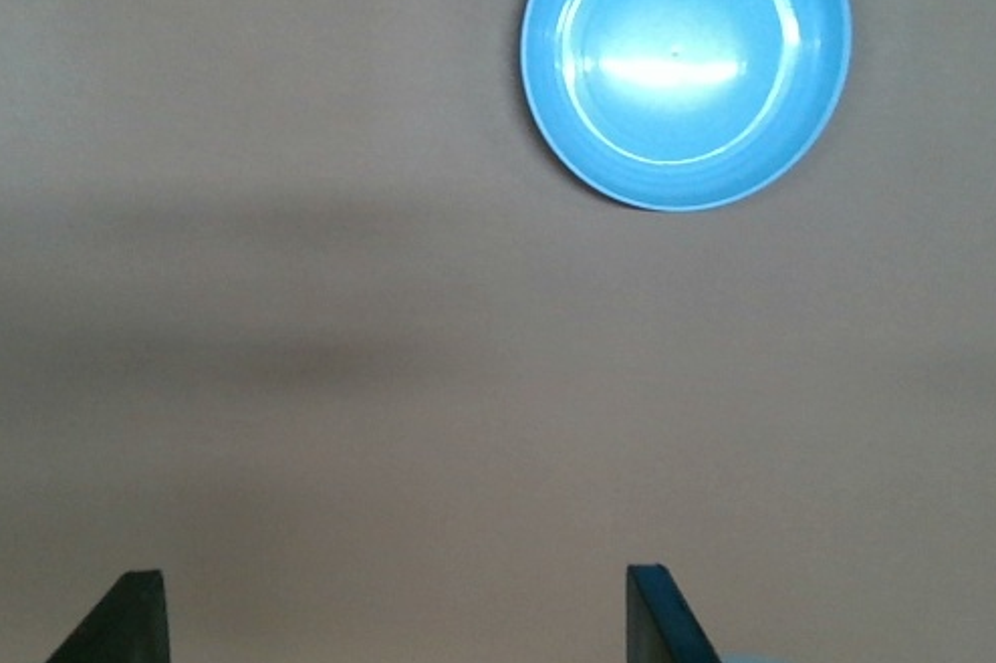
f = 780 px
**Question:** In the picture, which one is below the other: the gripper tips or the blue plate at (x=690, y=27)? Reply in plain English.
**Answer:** The gripper tips appear below the blue plate at (x=690, y=27) in the picture.

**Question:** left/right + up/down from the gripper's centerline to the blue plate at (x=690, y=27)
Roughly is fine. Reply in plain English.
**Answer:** Slide 164 millimetres right and 187 millimetres up.

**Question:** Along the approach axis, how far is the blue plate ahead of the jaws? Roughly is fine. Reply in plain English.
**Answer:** Close to 343 millimetres.

